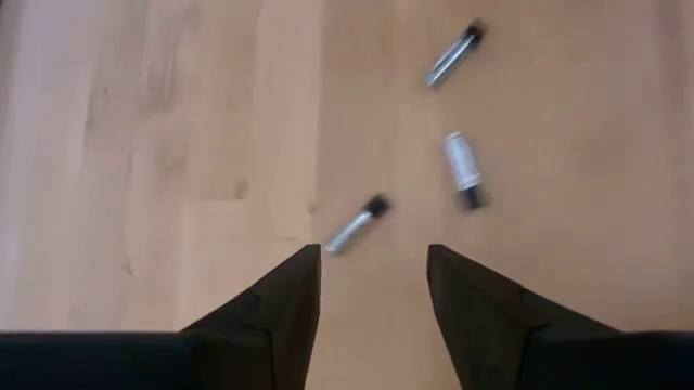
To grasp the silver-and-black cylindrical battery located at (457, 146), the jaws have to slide right.
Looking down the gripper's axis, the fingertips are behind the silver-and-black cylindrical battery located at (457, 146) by 10 cm.
